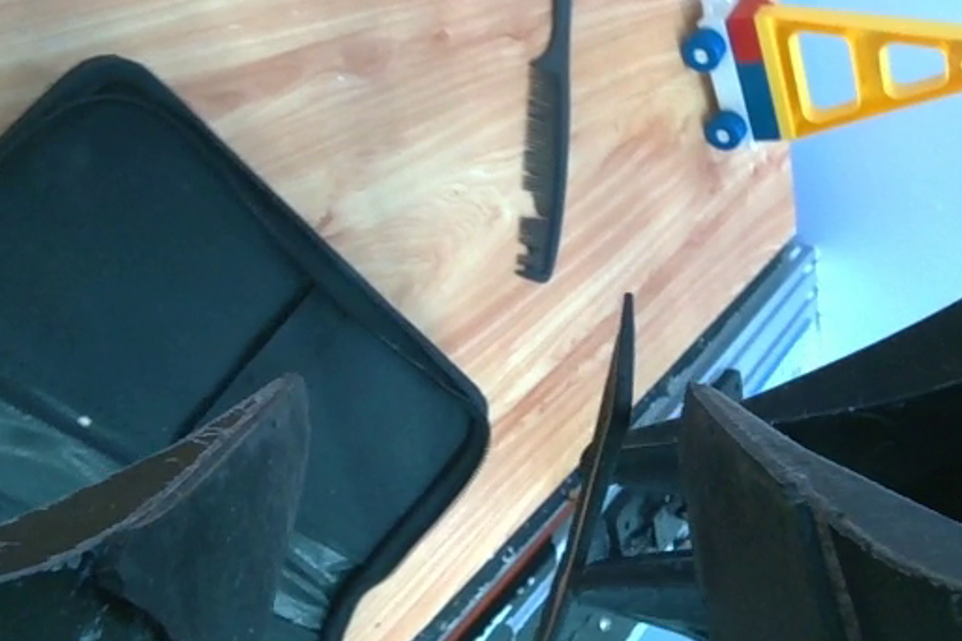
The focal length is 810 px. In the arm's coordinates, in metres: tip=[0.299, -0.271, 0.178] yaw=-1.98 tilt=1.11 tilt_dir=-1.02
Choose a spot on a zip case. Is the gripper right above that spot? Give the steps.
Zip case: at (111, 283)
Where the gripper would land: (119, 332)
Error right in the image ≈ -0.003 m
Error up in the image ≈ 0.015 m
Image right, in the arm's axes = (cos(yaw), sin(yaw)) = (cos(-1.98), sin(-1.98)) = (-0.398, -0.917)
Image up, in the arm's axes = (-sin(yaw), cos(yaw)) = (0.917, -0.398)
Move = error right * image right + error up * image up = -0.003 * (-0.398, -0.917) + 0.015 * (0.917, -0.398) = (0.015, -0.003) m
Target = tip + move = (0.299, -0.271) + (0.015, -0.003) = (0.314, -0.274) m
Length of the move = sqrt(0.015^2 + (-0.003)^2) = 0.015 m
Lined up (within 0.02 m)? 0.015 < 0.02, so yes
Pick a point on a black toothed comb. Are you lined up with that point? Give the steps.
Black toothed comb: at (546, 150)
Where the gripper would land: (119, 332)
Error right in the image ≈ 0.240 m
Error up in the image ≈ 0.079 m
Image right, in the arm's axes = (cos(yaw), sin(yaw)) = (cos(-1.98), sin(-1.98)) = (-0.398, -0.917)
Image up, in the arm's axes = (-sin(yaw), cos(yaw)) = (0.917, -0.398)
Move = error right * image right + error up * image up = 0.240 * (-0.398, -0.917) + 0.079 * (0.917, -0.398) = (-0.023, -0.252) m
Target = tip + move = (0.299, -0.271) + (-0.023, -0.252) = (0.276, -0.523) m
Length of the move = sqrt((-0.023)^2 + (-0.252)^2) = 0.253 m
Lined up (within 0.02 m)? 0.253 >= 0.02, so no
